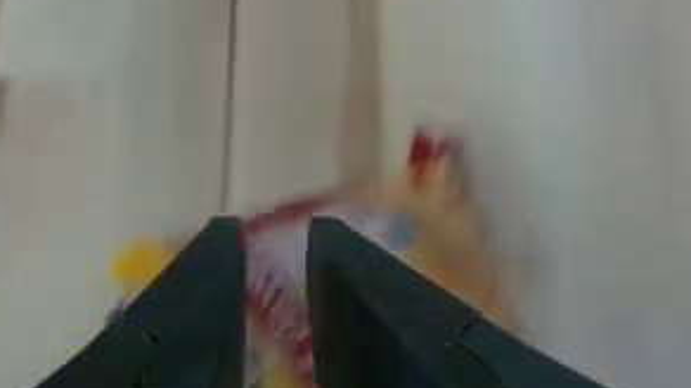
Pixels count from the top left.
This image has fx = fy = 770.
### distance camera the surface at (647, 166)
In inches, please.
8.0

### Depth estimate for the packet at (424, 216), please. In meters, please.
0.206

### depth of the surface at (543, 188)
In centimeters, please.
20.5

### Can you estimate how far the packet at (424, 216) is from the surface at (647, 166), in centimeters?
5.4

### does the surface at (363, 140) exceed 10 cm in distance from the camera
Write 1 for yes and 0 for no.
1

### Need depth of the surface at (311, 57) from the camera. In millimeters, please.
225

